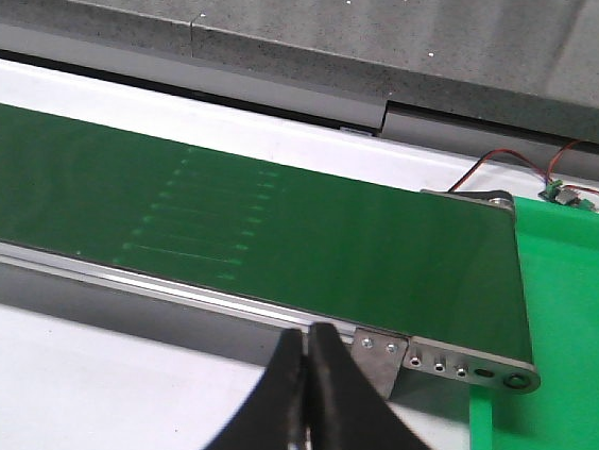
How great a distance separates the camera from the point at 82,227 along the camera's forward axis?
361mm

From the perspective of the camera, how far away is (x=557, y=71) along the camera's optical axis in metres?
0.576

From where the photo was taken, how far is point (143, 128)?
1.887 feet

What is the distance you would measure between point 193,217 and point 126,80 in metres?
0.331

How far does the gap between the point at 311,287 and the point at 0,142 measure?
0.905ft

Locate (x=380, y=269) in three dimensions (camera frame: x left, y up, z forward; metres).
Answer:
(-0.056, -0.031, 0.363)

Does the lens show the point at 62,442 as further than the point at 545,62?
No

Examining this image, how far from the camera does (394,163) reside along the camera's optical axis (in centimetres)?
57.5

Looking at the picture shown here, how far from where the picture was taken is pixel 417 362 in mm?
328

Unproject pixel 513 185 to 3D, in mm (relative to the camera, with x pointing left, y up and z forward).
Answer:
(-231, 42, 564)

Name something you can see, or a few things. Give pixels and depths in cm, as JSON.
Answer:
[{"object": "bright green tray", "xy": [584, 332], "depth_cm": 42.4}]

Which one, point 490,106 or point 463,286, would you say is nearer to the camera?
point 463,286

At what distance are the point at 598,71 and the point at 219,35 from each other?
423 millimetres

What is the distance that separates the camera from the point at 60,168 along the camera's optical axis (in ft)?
1.324

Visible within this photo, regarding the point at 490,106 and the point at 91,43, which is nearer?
the point at 490,106

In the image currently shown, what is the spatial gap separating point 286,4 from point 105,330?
0.443 meters

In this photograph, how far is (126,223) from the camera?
0.368m

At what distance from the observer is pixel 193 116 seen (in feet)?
1.978
